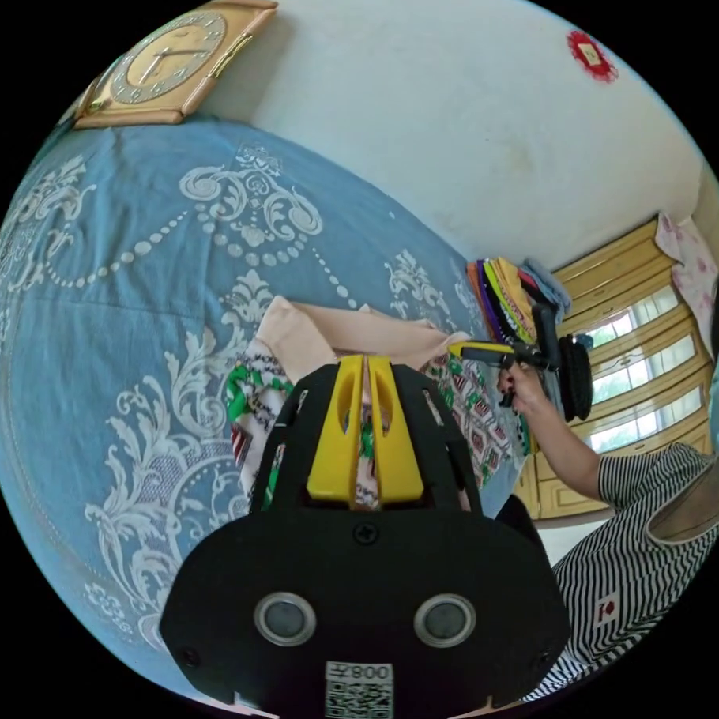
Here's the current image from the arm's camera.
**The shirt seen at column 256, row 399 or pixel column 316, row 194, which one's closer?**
the shirt seen at column 256, row 399

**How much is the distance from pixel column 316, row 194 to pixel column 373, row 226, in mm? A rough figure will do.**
192 mm

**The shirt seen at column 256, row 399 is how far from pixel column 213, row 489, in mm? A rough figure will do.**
112 mm

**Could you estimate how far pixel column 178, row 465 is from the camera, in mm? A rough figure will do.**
165 mm

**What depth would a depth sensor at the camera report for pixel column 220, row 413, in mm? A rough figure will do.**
215 mm

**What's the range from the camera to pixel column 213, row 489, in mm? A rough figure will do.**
178 mm

